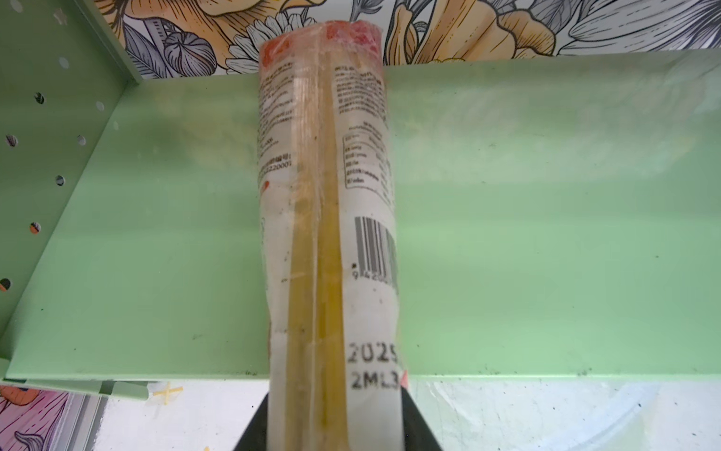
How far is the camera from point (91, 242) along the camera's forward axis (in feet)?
0.54

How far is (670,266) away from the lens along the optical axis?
0.16 metres

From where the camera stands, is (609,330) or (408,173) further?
(408,173)

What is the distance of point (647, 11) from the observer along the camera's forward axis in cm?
30.7

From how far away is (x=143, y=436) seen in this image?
8.94 inches

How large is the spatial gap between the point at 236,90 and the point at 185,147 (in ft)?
0.18

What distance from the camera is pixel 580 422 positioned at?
238mm

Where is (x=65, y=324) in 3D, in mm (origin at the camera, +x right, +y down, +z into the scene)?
(-142, 45, 142)

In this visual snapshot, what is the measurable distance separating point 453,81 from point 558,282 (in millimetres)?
138

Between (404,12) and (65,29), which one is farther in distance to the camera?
(404,12)

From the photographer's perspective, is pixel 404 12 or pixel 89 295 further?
pixel 404 12

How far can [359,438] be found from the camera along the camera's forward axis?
0.07 m

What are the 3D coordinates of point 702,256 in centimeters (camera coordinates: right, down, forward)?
(15.8, 1.3, 16.0)

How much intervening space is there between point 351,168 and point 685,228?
0.552 feet

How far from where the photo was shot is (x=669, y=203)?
0.572 ft

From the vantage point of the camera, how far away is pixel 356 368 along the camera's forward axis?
78 millimetres

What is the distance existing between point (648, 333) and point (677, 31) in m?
0.33

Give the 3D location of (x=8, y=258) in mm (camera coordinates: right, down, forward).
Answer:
(-174, 15, 143)

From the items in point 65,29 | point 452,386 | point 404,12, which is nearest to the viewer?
point 65,29

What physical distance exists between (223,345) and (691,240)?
0.23 m

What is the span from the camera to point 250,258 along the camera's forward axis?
6.26 inches

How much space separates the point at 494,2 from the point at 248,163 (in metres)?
0.26

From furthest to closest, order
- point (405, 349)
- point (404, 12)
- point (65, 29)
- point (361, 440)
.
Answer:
1. point (404, 12)
2. point (65, 29)
3. point (405, 349)
4. point (361, 440)
